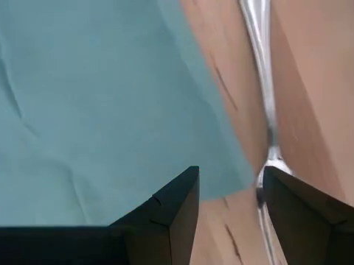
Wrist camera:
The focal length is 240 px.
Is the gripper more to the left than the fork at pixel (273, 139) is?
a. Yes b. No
a
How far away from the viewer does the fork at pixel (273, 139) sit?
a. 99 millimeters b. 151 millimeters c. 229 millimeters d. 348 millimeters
b
